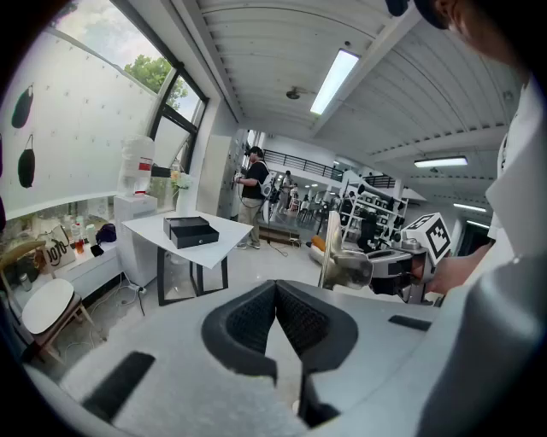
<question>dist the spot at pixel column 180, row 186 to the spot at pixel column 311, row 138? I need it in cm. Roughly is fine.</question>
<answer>Around 344 cm, point to point.</answer>
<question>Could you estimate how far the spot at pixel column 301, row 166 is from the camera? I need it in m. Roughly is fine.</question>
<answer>4.23 m or so.</answer>
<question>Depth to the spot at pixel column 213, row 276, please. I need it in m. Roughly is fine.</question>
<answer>It's roughly 1.35 m from the lens.</answer>
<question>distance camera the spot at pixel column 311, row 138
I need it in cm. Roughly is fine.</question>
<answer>Estimated at 309 cm.</answer>
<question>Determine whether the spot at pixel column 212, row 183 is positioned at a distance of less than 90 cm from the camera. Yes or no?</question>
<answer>no</answer>
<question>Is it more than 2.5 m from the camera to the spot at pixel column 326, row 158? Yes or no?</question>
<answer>yes</answer>
